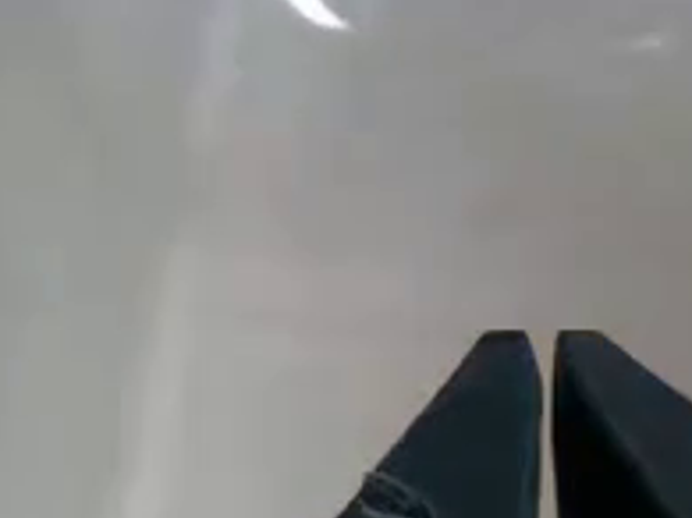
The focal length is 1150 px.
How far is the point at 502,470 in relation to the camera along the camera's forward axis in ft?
0.25

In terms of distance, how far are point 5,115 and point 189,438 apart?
127mm

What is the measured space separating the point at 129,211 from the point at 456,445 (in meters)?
0.31

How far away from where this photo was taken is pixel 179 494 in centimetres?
35.0

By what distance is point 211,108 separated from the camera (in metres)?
0.40

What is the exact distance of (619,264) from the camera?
0.38 m

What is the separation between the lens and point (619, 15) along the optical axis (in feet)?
1.35

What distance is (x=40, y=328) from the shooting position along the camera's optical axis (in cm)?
36.8

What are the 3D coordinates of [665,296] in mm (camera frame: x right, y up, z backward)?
(106, -12, -374)

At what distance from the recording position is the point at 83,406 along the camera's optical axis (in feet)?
1.18

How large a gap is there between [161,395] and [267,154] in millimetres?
87

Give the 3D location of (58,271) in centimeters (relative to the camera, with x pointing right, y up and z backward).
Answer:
(-8.9, -0.3, -37.5)

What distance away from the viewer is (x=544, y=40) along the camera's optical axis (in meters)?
0.41

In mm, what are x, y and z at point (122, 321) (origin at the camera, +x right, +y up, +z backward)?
(-68, -19, -370)

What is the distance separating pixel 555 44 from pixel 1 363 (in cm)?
21.4

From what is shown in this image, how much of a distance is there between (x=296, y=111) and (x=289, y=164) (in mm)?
20

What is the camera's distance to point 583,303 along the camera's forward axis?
1.224 feet

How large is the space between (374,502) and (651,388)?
0.03 metres
